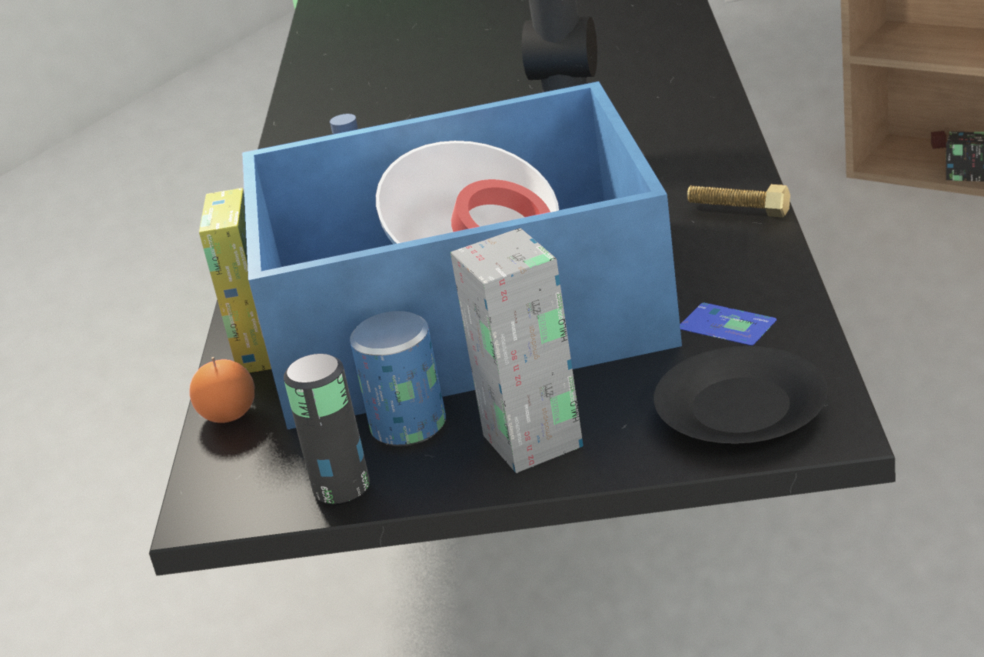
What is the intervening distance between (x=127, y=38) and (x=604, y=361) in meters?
3.02

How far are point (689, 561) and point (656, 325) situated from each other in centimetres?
86.3

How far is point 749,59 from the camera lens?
154.05 inches

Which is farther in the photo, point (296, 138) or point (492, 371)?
point (296, 138)

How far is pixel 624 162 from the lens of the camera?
1.59m

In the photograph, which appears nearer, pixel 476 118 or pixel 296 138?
pixel 476 118

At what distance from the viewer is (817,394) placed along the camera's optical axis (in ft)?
4.67

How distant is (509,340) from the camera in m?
1.35

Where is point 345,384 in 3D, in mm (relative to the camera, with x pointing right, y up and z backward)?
(-129, -49, -1367)

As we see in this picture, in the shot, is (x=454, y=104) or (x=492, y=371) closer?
(x=492, y=371)

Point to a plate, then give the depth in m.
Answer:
(740, 395), 1.460 m

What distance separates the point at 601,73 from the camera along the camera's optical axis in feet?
7.18

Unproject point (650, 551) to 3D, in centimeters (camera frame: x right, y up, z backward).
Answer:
(23.9, -33.7, -234.9)

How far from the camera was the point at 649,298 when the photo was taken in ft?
4.99

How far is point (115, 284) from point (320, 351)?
1.99 metres

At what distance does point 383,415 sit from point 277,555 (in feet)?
0.54

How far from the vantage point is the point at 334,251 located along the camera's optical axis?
176.4 cm

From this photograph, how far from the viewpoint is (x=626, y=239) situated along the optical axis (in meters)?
1.49
